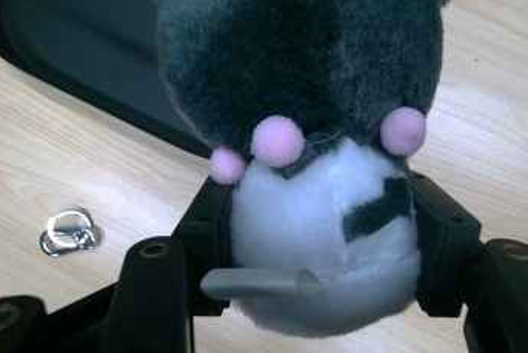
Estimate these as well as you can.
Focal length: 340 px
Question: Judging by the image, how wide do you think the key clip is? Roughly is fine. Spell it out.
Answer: five centimetres

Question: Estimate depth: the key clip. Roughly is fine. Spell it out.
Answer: twenty-seven centimetres

